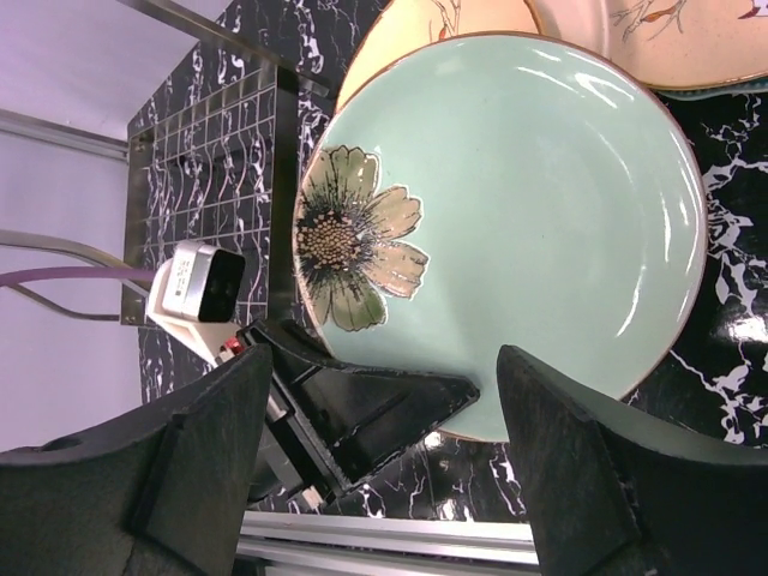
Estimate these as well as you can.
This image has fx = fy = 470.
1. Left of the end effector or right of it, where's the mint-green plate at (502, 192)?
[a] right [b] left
a
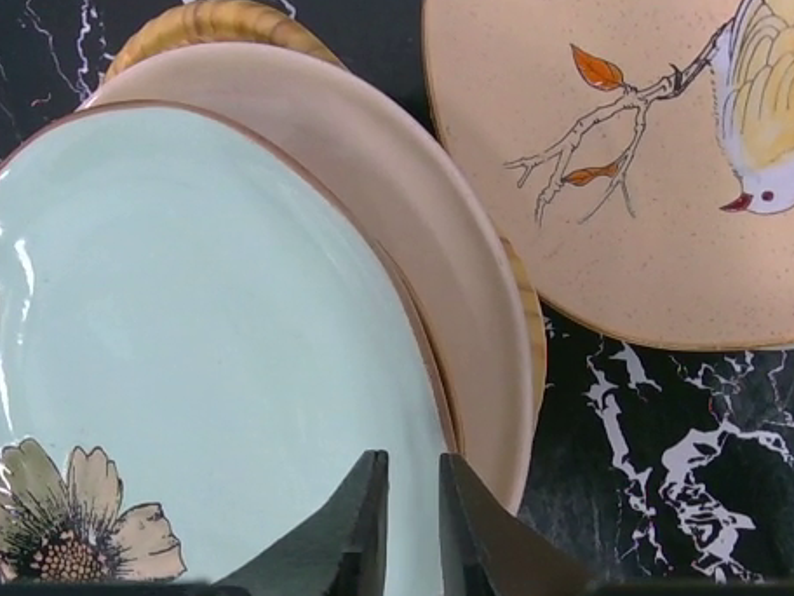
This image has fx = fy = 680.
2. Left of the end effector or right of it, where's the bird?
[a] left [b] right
b
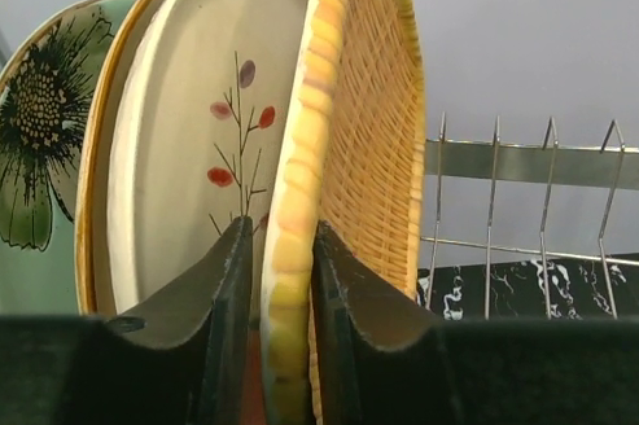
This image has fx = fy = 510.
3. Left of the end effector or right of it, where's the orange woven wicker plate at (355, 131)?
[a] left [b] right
b
